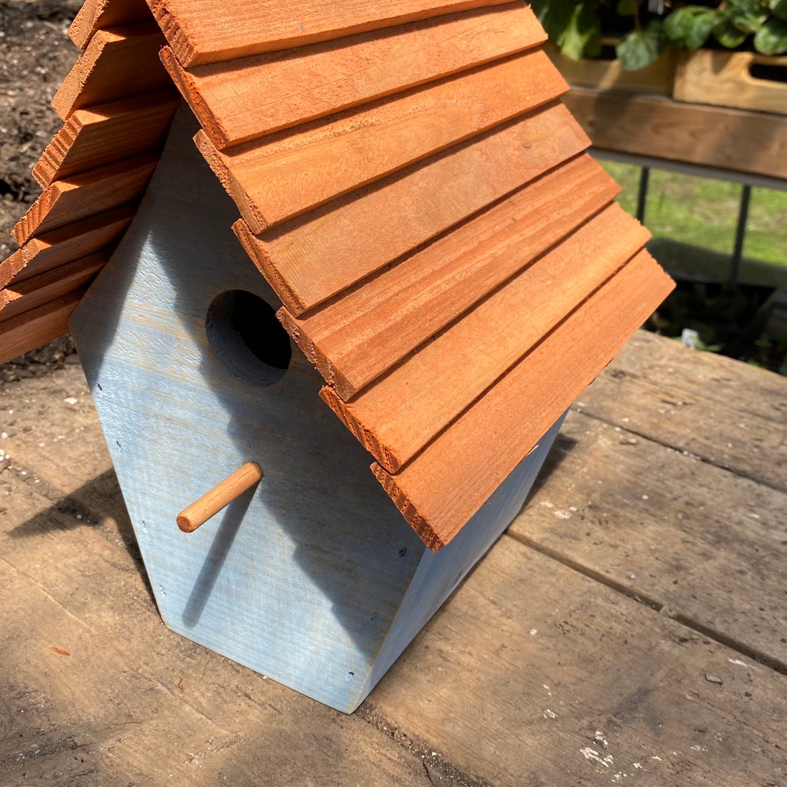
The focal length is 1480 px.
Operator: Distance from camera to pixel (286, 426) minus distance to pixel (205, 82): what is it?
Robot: Approx. 3 inches
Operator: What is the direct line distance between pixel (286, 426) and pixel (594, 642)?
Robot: Approx. 6 inches
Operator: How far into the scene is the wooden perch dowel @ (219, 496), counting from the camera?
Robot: Approx. 18 inches
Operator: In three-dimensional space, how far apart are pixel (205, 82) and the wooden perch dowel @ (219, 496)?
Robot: Approx. 6 inches
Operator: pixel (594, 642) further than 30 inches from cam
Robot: No
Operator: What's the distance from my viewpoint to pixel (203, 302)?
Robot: Approx. 18 inches
